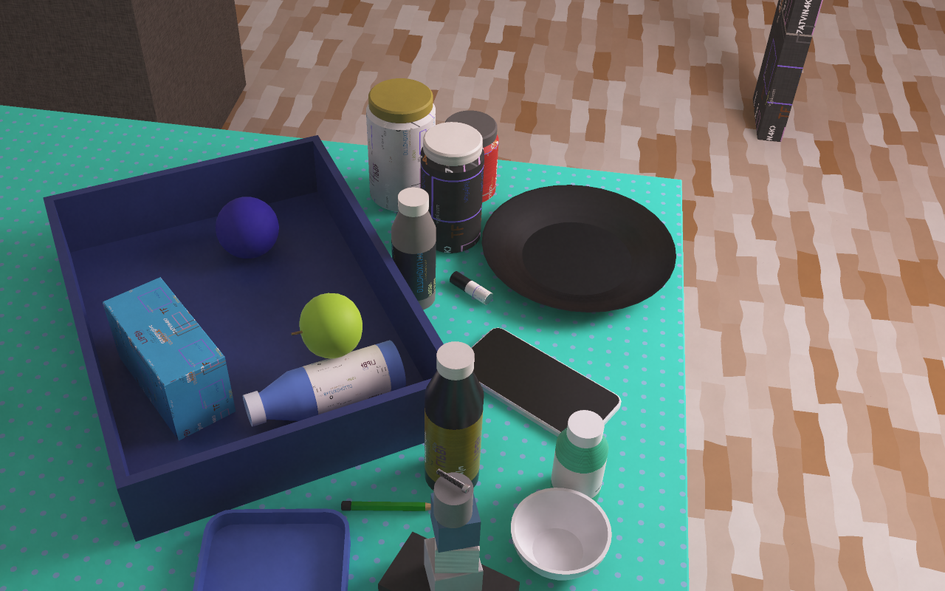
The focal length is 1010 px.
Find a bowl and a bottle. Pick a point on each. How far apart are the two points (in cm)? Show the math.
Bowl: pixel (560, 533), depth ≈ 86.3 cm
Bottle: pixel (416, 244), depth ≈ 99.4 cm
Offset in the image plane ≈ 28.5 cm
Depth offset = 99.4 - 86.3 = 13.1 cm
Distance = √(offset in the image plane² + depth offset²) = √(28.5² + 13.1²) = 31.4 cm
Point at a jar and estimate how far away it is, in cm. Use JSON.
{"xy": [396, 137], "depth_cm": 109.5}
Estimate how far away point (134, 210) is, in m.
1.102
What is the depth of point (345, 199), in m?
1.078
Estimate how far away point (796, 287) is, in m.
2.155
